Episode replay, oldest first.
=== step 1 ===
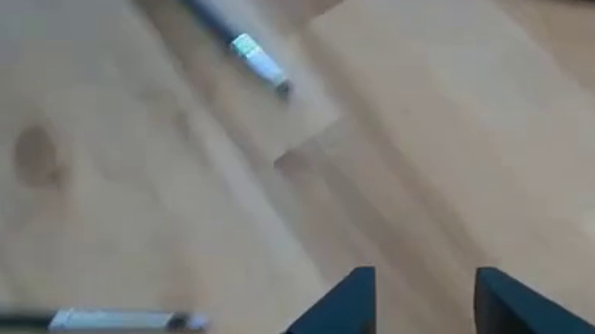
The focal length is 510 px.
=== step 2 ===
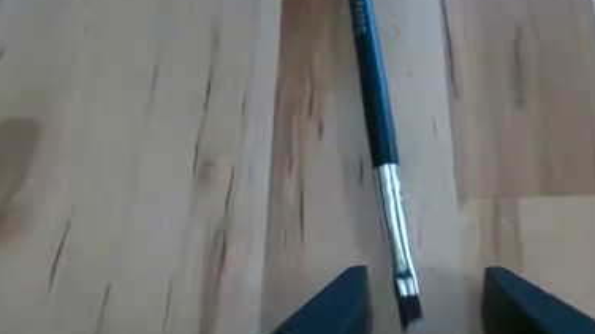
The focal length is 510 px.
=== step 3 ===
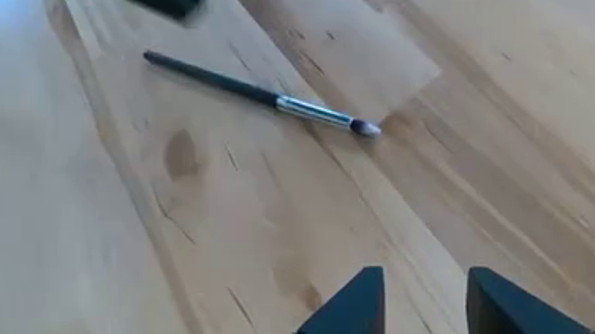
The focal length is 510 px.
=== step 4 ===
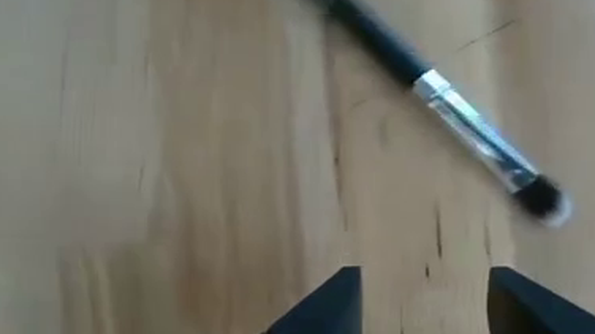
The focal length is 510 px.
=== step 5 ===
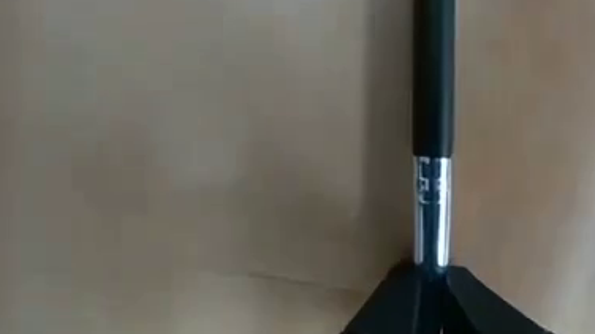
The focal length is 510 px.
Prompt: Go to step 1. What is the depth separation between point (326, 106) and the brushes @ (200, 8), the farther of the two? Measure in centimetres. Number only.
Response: 3.3

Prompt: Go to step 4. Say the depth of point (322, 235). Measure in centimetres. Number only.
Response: 13.5

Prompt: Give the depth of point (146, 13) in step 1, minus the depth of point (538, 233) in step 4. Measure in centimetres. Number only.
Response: 11.7

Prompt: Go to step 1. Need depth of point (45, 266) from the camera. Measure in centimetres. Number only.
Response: 20.1

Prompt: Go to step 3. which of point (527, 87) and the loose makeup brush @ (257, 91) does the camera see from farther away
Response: loose makeup brush @ (257, 91)

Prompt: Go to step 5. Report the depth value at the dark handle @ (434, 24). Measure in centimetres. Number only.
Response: 8.0

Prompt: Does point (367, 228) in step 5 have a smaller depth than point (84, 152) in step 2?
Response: yes

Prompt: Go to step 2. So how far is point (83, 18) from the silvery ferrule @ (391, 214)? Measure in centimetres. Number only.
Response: 8.2

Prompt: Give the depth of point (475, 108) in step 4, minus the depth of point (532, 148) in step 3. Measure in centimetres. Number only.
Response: -2.4

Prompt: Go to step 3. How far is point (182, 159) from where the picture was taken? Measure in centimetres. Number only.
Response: 24.4

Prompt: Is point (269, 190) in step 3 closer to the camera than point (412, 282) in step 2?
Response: no

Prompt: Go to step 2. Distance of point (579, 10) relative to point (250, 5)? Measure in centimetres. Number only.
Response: 7.7

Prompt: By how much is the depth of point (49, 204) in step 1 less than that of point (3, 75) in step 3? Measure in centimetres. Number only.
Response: 15.1

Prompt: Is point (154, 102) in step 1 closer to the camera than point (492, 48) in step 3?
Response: no

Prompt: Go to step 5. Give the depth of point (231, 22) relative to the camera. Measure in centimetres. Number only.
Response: 8.5

